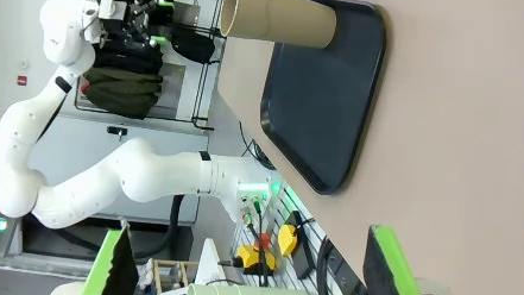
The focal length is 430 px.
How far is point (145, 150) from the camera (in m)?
1.034
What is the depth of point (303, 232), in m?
0.922
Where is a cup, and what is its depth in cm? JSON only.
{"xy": [256, 11], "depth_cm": 56.6}
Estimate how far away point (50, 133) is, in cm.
413.2
